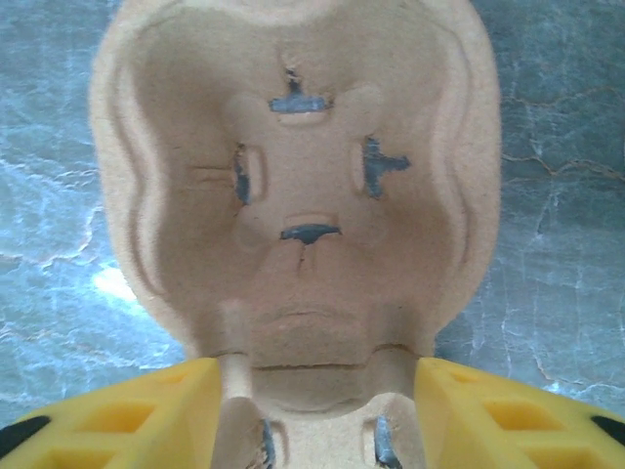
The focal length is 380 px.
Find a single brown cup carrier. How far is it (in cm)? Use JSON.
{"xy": [298, 187], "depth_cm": 14.2}
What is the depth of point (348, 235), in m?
0.142
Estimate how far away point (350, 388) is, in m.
0.100
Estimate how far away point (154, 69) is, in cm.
10.0
